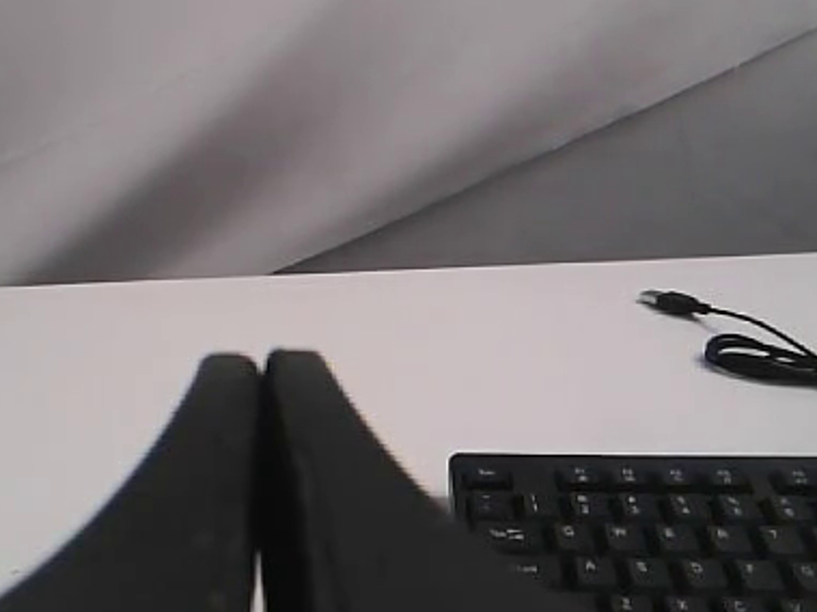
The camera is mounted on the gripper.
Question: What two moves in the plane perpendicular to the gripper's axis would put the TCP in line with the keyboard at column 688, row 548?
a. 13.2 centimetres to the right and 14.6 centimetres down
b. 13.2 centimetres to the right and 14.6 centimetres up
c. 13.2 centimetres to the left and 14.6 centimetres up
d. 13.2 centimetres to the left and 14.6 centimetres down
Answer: a.

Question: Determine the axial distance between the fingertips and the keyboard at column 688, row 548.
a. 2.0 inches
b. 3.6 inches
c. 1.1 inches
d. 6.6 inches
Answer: d.

